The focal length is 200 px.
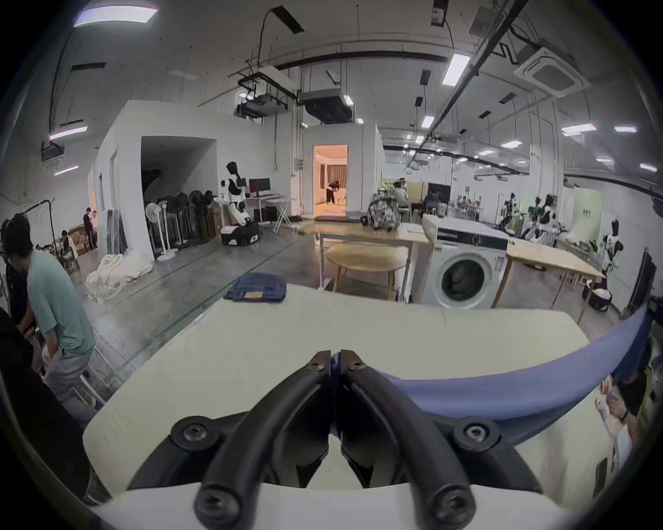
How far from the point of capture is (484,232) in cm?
104.0

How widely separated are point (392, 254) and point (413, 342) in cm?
123.7

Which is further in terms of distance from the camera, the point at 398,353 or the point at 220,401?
the point at 398,353

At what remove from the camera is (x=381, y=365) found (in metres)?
0.529

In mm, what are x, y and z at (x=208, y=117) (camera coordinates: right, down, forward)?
(-2683, -3218, 2906)

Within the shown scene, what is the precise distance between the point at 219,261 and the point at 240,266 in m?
0.509

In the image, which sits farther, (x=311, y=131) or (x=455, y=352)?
(x=311, y=131)

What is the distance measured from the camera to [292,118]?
183.55 inches

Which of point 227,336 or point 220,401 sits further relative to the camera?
point 227,336

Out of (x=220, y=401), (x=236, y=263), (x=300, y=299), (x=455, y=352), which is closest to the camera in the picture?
(x=220, y=401)

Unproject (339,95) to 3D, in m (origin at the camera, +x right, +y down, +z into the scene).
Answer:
(0.189, -4.036, 3.510)

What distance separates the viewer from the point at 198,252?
326.0cm

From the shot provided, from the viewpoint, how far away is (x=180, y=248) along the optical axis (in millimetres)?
3362

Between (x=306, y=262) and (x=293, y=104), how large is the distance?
5.036m

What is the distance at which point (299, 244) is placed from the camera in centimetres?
359.5

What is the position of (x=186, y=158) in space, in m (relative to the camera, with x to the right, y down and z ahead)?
(-3.866, -2.855, 3.802)

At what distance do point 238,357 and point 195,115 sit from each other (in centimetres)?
470.5

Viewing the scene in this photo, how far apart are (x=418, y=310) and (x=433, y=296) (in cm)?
65.3

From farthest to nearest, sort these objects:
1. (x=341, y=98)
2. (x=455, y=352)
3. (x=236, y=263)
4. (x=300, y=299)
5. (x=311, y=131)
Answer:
(x=311, y=131)
(x=341, y=98)
(x=236, y=263)
(x=300, y=299)
(x=455, y=352)

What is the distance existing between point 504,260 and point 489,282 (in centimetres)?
19.6

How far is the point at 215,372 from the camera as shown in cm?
45.6

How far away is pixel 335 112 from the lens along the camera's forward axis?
4.257m

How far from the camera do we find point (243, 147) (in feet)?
13.464
